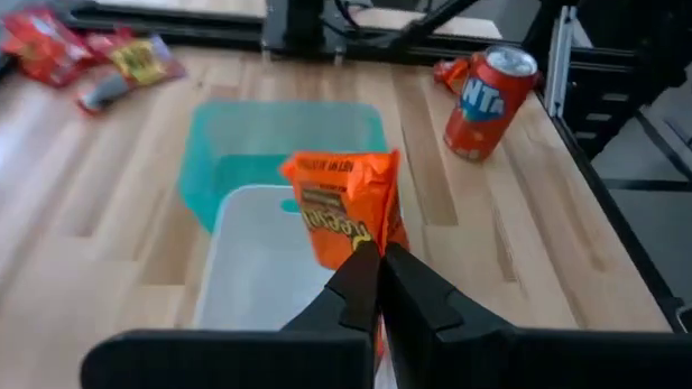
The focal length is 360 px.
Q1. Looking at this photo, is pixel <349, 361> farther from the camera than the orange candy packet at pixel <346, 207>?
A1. nope

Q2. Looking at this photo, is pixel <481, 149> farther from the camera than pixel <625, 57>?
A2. nope

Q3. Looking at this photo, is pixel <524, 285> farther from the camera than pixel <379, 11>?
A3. nope

